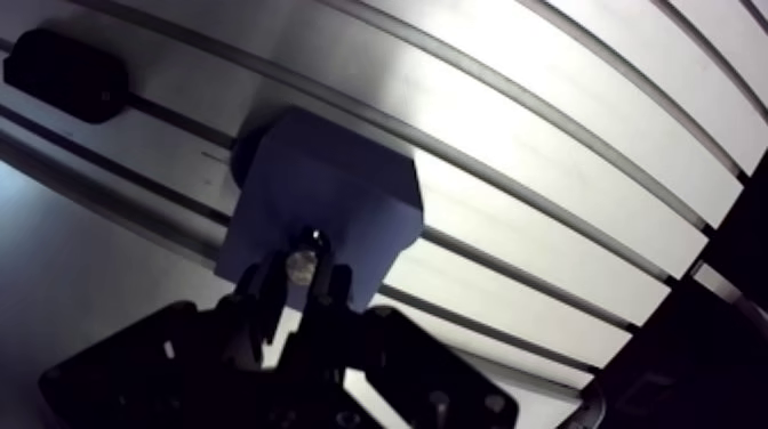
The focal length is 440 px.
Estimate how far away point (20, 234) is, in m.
0.264
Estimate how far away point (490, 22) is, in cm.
20.9
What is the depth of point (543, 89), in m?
0.225
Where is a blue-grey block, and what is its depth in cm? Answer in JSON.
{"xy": [332, 184], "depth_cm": 17.5}
